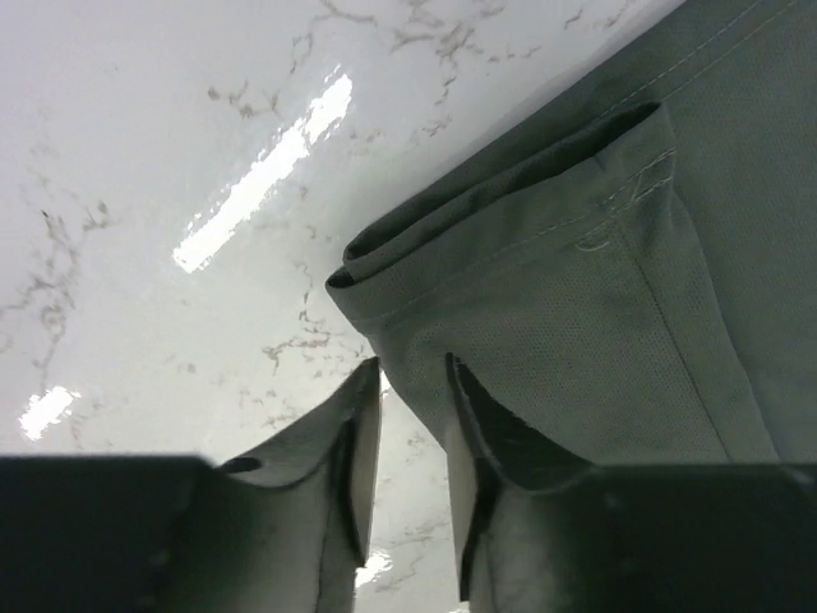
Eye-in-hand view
What is the forward (approach-axis) distance from the jaw tips to the cloth at pixel [614, 262] in cm?
Answer: about 4.2 centimeters
If I wanted my jaws lined up with the cloth at pixel [614, 262], how far would I slide sideways in cm?
Answer: right 7.1 centimeters
